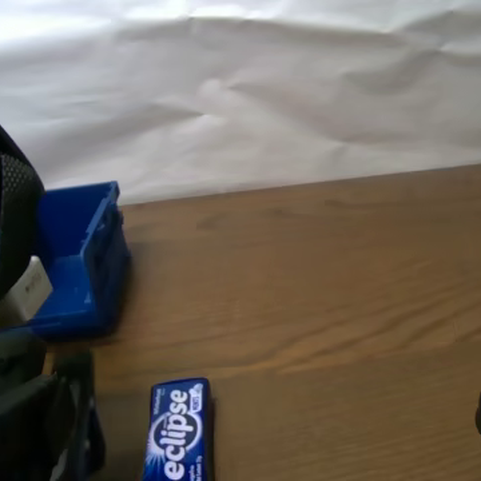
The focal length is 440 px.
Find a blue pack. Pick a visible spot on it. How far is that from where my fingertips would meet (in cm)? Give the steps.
Where the fingertips would meet: at (280, 379), depth ≈ 9.9 cm
Blue pack: at (179, 454), depth ≈ 24.8 cm
Ahead = object depth - fingertip depth = 24.8 - 9.9 = 14.9 cm
Right of the fingertips ≈ -5.7 cm
Down from the fingertips ≈ 8.9 cm
Total distance = √(ahead² + right² + down²) = √(14.9² + (-5.7)² + 8.9²) = 18.3 cm
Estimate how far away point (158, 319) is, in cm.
38.9
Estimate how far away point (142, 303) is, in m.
0.411
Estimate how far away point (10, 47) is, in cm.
48.5
